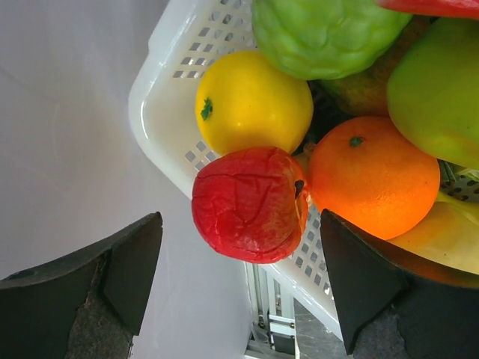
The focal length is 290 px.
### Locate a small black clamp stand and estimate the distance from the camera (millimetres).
No small black clamp stand in view, so I can't say.

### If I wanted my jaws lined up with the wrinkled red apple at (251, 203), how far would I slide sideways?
Right by 6 millimetres.

